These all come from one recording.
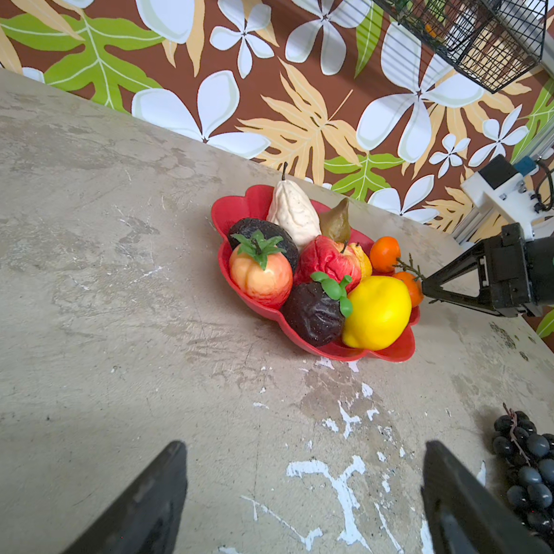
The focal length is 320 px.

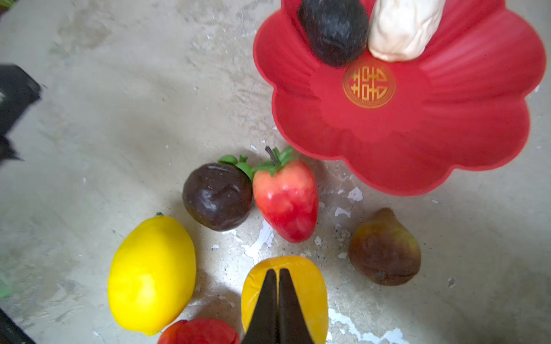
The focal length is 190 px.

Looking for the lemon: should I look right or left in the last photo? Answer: left
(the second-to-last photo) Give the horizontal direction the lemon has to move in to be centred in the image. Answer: left
